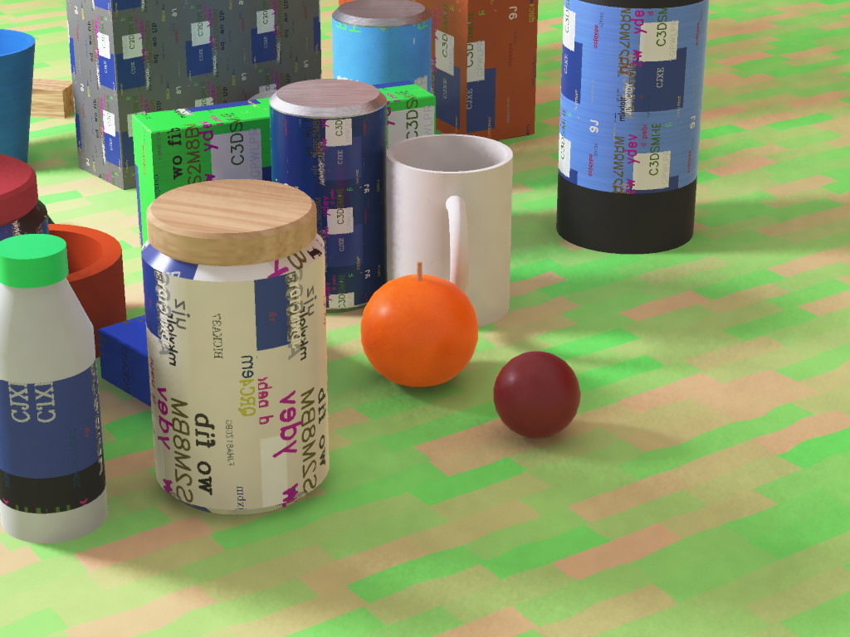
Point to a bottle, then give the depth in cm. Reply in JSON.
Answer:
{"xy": [47, 398], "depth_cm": 75.4}

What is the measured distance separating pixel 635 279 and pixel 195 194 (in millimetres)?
357

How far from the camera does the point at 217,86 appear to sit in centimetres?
123.4

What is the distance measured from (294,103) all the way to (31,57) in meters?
0.326

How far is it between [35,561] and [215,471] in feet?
0.285

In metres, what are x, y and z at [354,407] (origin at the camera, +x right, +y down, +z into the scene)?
(-0.036, 0.046, 0.906)

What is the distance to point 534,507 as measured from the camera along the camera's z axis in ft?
2.664

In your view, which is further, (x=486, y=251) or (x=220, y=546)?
(x=486, y=251)

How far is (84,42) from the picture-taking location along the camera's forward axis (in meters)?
1.201

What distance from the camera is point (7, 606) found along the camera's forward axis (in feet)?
2.408

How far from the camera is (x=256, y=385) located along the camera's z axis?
774 millimetres

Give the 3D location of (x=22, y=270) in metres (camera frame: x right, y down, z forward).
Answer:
(-0.167, -0.020, 0.739)

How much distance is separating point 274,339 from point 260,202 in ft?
0.206

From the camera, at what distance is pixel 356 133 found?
976 millimetres

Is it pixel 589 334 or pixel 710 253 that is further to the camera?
pixel 710 253

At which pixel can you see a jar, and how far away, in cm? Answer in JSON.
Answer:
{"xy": [236, 344], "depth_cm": 76.5}

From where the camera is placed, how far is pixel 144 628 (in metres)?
0.720

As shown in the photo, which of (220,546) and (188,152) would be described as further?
(188,152)

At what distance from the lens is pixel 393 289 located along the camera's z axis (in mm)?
909
